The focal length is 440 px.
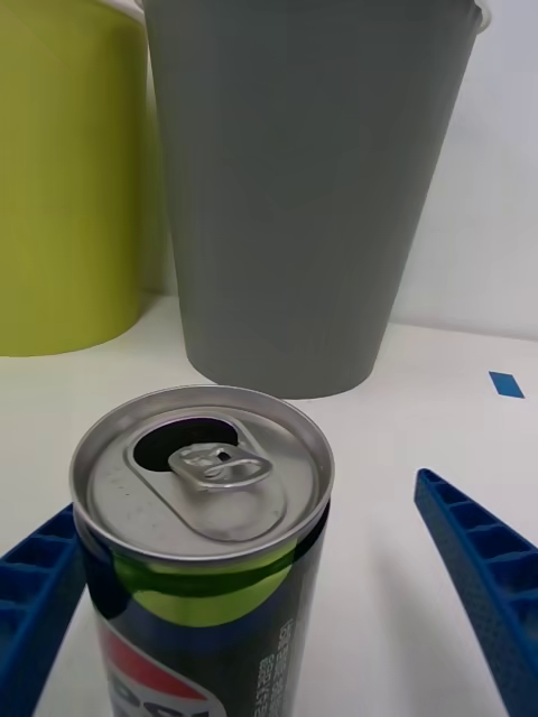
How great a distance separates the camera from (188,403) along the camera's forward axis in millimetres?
106

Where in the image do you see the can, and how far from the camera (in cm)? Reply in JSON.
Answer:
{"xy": [202, 527], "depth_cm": 7.5}

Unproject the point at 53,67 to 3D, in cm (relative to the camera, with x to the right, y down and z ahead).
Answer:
(-12.2, -17.0, 25.1)

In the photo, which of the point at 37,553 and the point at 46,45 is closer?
the point at 37,553

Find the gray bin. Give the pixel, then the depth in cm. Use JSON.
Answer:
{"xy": [304, 203], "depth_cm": 23.3}

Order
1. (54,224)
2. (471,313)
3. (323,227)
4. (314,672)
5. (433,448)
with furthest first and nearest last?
(471,313), (54,224), (433,448), (323,227), (314,672)

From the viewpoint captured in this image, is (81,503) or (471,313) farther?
(471,313)

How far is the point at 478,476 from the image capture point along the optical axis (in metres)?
0.244

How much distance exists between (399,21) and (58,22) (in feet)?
0.610

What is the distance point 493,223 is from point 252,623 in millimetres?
411

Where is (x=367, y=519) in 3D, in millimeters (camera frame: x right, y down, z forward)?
(49, 76, 212)

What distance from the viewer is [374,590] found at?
0.583ft

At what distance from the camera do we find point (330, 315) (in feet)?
0.894

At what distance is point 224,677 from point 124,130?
1.073 ft

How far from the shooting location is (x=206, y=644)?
0.253 ft

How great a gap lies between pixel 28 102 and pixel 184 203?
4.21 inches

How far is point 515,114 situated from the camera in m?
0.349

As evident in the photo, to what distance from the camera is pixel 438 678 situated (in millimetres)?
149

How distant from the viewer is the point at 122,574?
2.85 inches
